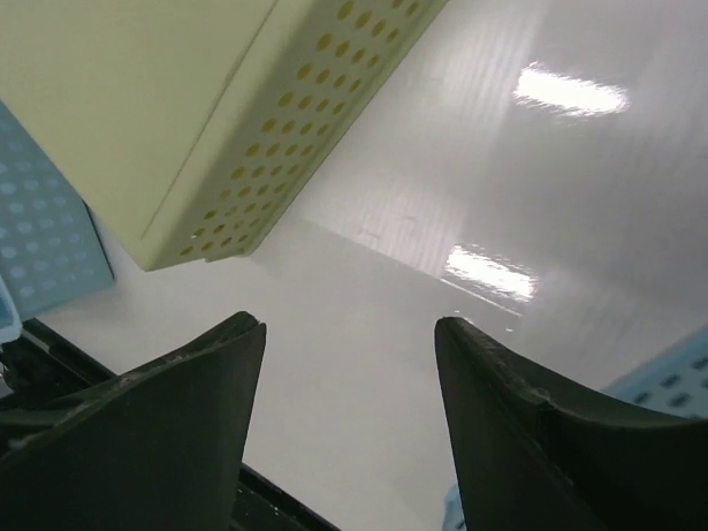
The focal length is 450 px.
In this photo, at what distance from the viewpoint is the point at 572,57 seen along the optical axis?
199 mm

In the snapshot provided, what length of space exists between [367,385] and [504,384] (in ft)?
0.703

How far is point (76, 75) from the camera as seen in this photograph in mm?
221

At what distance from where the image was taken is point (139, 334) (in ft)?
1.252

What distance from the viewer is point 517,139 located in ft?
0.713

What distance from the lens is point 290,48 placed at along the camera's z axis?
17.1 centimetres

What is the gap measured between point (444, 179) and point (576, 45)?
0.271 ft

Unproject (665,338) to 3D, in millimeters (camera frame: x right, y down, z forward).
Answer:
(148, 34, 211)

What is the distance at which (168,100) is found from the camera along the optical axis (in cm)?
19.8

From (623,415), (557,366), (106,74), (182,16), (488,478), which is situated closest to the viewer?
(623,415)

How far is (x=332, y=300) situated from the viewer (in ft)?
0.944

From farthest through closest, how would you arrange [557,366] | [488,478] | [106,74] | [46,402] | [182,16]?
[46,402] → [557,366] → [106,74] → [182,16] → [488,478]

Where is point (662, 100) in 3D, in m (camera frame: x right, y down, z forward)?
(0.131, -0.070, 0.189)

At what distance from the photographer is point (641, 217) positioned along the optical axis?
203 mm

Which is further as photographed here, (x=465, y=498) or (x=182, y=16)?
(x=182, y=16)

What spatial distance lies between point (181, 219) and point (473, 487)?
0.576 ft

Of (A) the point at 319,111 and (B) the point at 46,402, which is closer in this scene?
(A) the point at 319,111

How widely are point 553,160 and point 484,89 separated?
0.048 meters

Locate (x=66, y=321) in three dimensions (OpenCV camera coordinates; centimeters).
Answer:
(-27.3, 5.3, 42.5)

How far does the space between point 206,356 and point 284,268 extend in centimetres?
19.9

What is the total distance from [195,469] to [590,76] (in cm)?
21.4

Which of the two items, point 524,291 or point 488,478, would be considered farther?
point 524,291

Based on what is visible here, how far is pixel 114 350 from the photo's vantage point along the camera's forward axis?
0.404 meters
